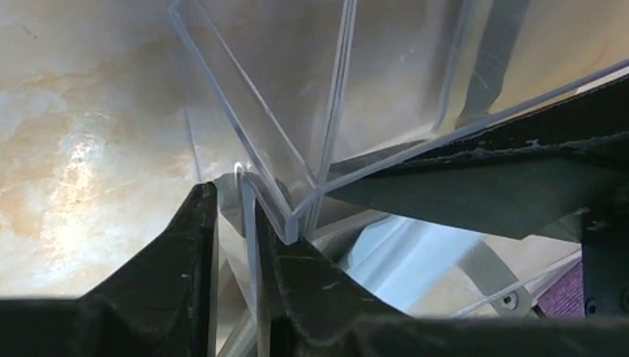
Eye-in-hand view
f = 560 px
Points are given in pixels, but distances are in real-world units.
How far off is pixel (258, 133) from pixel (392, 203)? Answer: 4.2 centimeters
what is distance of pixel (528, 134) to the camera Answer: 13.5 centimeters
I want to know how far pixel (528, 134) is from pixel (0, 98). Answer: 11.9 centimeters
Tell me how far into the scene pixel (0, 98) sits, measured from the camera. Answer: 11.4 centimeters
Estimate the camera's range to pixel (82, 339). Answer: 4.0 centimeters
